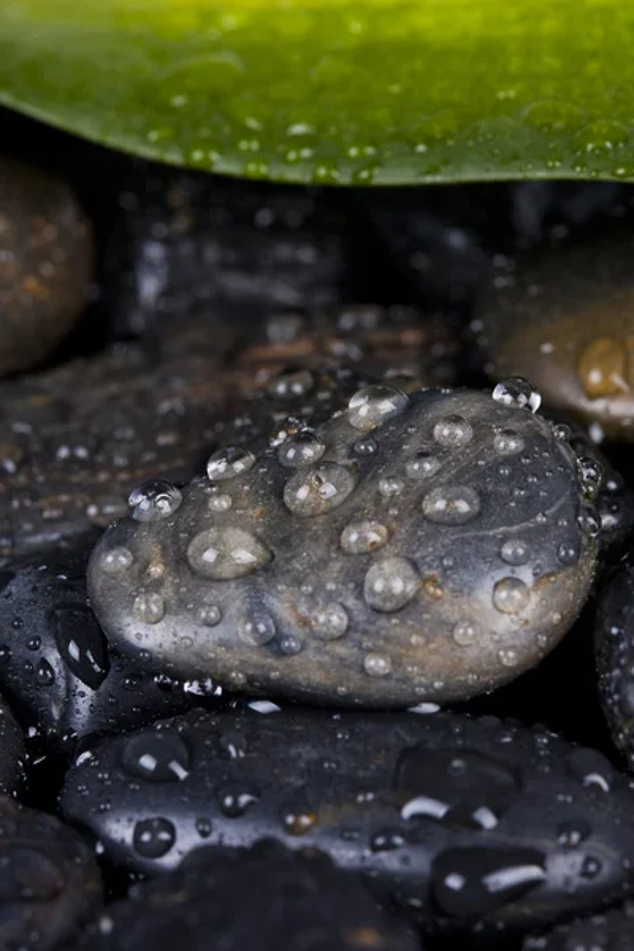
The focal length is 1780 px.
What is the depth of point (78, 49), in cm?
18.8
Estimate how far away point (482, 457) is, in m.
0.142
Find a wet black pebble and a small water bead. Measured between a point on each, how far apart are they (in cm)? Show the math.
Wet black pebble: at (360, 552), depth ≈ 13.9 cm
Small water bead: at (227, 553), depth ≈ 14.2 cm
Gap across the image ≈ 1.1 cm
Depth gap = 14.2 − 13.9 = 0.3 cm
Distance = √(gap across the image² + depth gap²) = √(1.1² + 0.3²) = 1.1 cm
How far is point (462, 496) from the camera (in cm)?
13.9
